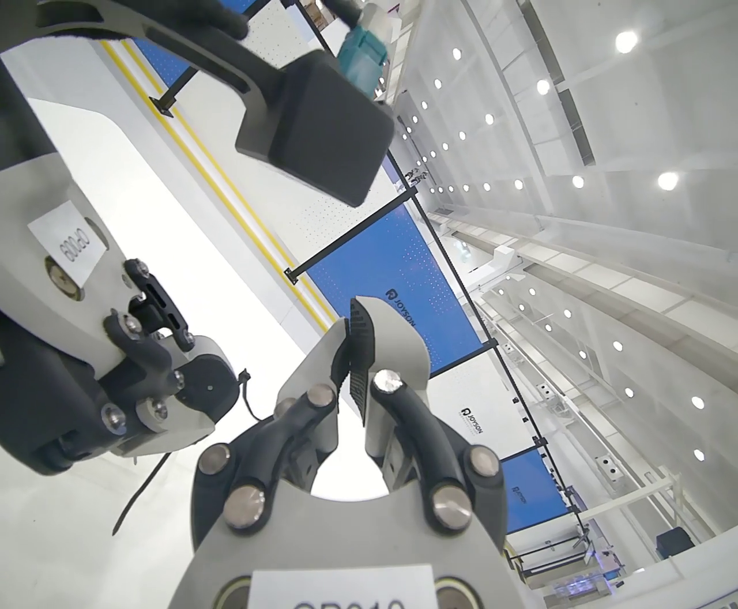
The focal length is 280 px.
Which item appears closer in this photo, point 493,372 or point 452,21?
point 493,372

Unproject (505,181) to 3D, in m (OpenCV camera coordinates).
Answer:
(2.372, -1.896, 4.585)

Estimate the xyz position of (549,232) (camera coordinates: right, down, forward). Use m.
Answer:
(2.926, -1.007, 4.334)

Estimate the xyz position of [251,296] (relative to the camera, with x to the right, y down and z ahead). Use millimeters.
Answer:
(-212, 1, 544)

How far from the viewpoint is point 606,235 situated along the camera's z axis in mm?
3453

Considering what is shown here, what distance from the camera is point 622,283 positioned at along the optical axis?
3228mm

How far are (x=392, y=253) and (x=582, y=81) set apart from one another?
3.164 m

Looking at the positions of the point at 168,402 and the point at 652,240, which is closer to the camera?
the point at 168,402

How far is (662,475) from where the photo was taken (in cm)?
367.2

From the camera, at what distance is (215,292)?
0.465 meters

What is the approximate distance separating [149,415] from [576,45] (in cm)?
419.6

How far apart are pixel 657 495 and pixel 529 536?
1.840 metres

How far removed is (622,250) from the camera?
10.995ft

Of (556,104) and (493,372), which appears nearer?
(493,372)

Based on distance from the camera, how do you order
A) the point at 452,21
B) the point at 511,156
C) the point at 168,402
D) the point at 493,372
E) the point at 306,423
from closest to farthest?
1. the point at 306,423
2. the point at 168,402
3. the point at 493,372
4. the point at 452,21
5. the point at 511,156

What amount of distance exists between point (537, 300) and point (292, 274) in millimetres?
4720

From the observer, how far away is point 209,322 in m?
0.417

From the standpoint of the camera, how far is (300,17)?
1.184 metres

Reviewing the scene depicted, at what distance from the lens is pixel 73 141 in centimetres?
35.2

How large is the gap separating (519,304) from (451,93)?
3816 millimetres

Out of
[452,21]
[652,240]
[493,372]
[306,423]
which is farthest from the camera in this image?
[452,21]

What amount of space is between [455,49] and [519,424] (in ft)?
15.729

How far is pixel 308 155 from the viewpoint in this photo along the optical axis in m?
0.082
